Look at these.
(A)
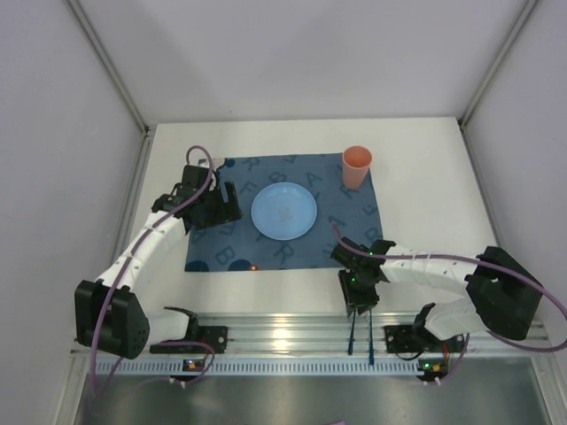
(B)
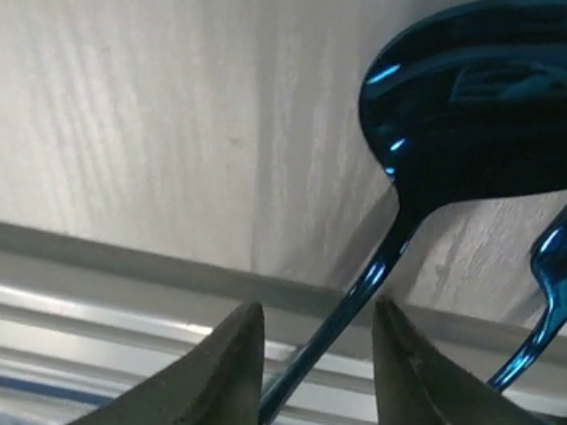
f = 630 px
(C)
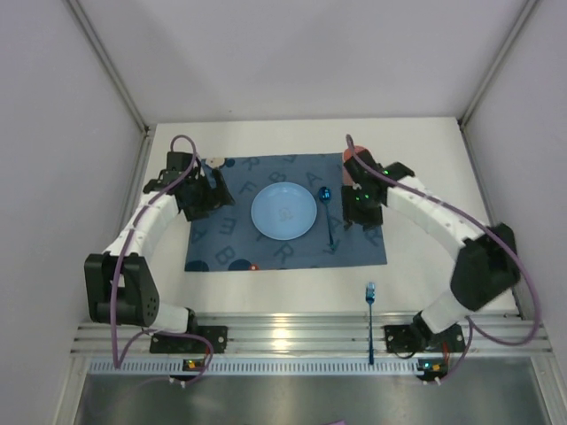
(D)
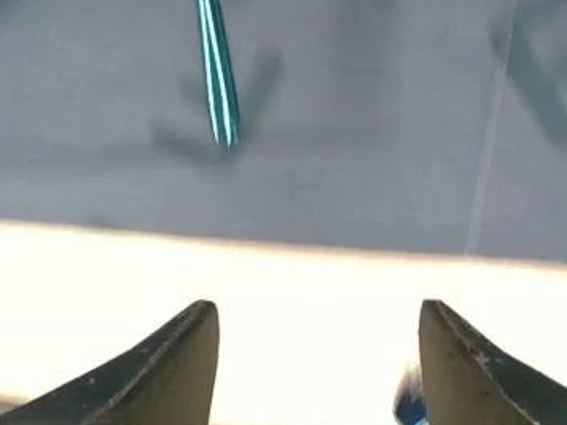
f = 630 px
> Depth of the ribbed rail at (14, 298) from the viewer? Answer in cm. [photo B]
roughly 17.2 centimeters
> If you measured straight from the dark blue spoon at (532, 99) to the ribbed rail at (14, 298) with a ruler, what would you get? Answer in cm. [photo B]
roughly 14.4 centimeters
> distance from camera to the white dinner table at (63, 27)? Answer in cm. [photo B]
roughly 9.6 centimeters
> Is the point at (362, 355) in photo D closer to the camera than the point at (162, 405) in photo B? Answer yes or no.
no
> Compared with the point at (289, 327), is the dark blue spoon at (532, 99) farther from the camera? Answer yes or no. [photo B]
no
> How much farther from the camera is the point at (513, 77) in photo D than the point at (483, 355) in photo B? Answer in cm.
6.4 centimeters
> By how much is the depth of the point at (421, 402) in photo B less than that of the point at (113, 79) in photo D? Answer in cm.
15.9 centimeters
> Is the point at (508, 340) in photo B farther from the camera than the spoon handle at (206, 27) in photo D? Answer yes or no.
no
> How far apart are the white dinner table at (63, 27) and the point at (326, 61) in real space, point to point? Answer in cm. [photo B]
roughly 4.0 centimeters
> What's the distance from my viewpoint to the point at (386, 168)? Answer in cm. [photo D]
roughly 24.1 centimeters
